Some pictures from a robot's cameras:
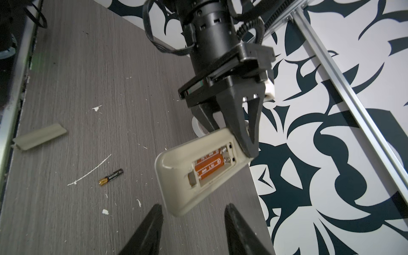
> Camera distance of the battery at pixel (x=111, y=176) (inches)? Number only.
10.7
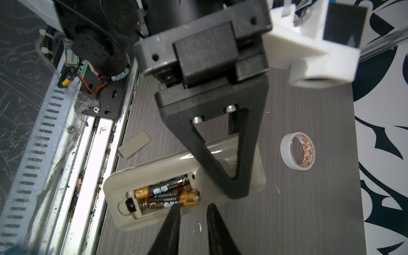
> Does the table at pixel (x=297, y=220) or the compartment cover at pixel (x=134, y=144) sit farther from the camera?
table
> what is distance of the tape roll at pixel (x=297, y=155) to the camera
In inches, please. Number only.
15.6
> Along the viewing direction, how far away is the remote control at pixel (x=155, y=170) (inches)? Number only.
4.5
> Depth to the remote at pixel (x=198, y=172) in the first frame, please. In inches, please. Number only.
4.8
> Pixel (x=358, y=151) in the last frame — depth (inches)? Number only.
19.1
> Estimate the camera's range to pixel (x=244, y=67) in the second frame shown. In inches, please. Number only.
3.0
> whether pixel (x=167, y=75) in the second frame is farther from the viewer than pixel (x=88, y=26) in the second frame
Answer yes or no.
no
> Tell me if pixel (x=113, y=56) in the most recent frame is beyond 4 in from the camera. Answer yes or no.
yes
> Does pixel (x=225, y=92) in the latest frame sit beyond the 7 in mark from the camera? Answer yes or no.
no
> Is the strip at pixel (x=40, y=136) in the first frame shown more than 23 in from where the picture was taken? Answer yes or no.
no
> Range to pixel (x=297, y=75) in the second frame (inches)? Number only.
4.4
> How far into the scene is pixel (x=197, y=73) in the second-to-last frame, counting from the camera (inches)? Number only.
6.5
